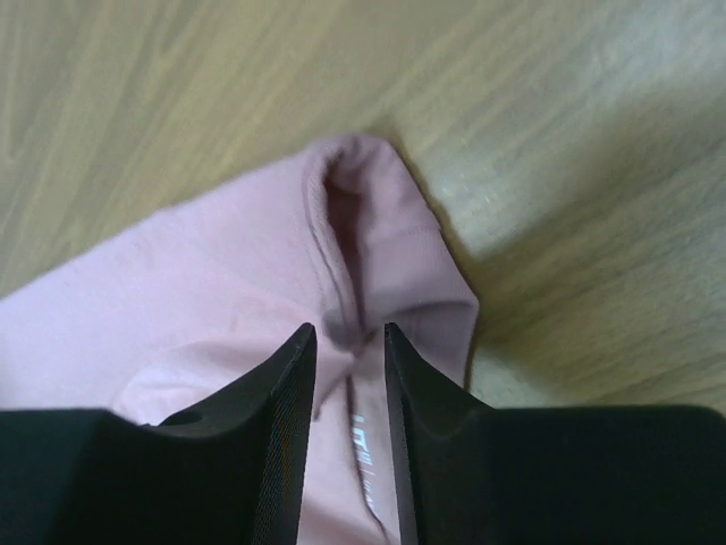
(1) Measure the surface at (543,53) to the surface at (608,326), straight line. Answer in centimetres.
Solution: 7.4 cm
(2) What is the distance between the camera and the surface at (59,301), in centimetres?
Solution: 29.3 cm
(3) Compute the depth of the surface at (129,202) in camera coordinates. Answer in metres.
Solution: 0.225 m
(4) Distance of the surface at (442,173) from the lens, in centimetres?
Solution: 13.4 cm
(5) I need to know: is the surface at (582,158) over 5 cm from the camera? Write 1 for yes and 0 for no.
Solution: 1
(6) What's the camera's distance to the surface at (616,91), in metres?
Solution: 0.106 m
